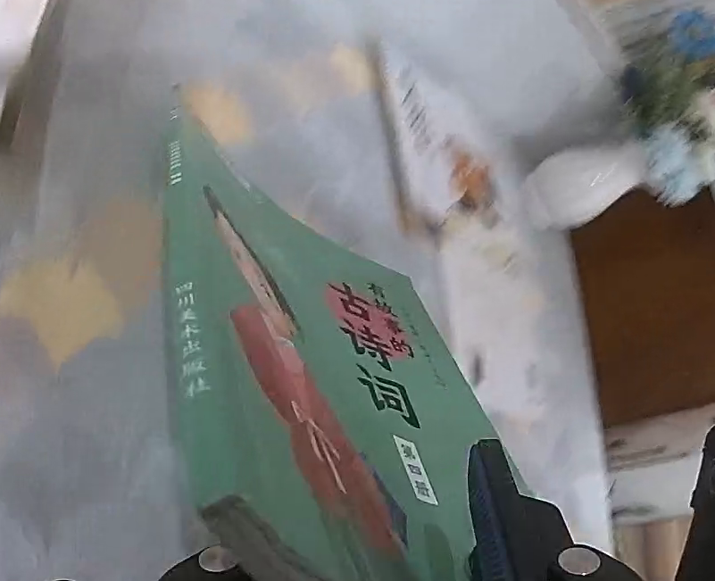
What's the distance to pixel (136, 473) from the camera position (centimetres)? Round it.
20

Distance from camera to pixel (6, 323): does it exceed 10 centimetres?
yep

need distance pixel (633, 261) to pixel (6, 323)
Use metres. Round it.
0.73

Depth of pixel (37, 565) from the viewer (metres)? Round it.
0.16

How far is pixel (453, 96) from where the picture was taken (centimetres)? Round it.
59

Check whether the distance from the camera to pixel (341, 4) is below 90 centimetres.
yep

